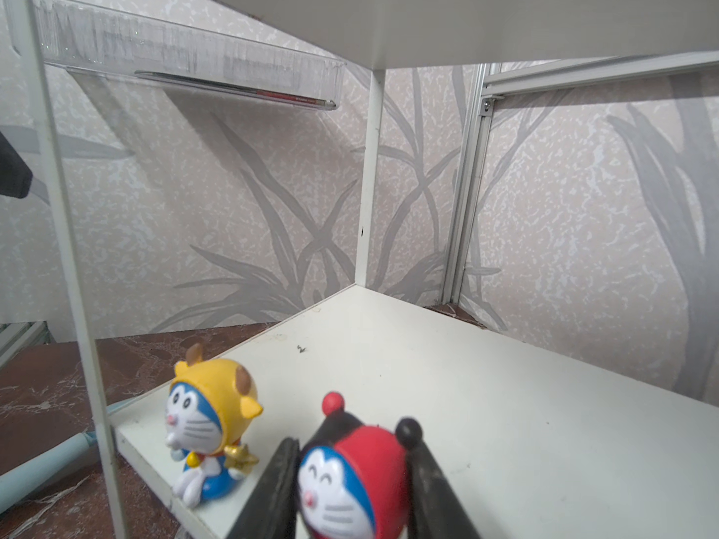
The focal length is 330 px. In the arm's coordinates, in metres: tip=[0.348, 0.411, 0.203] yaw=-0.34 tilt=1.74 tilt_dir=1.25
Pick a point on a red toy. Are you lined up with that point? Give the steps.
Red toy: at (350, 481)
Where the gripper would land if lowered straight down: (343, 453)
Gap right in the image ≈ 0.001 m
Gap up in the image ≈ -0.019 m
Image right, in the arm's axes = (cos(yaw), sin(yaw)) = (cos(-0.34), sin(-0.34)) = (0.943, -0.333)
Image up, in the arm's axes = (-sin(yaw), cos(yaw)) = (0.333, 0.943)
Move = gap right · image right + gap up · image up = 0.001 · (0.943, -0.333) + (-0.019) · (0.333, 0.943) = (-0.005, -0.018) m
New position = tip + move = (0.348, 0.411) + (-0.005, -0.018) = (0.343, 0.393) m
Length of the move = √((-0.005)² + (-0.018)²) = 0.019 m
Lined up (within 0.02 m)? 0.019 < 0.02, so yes
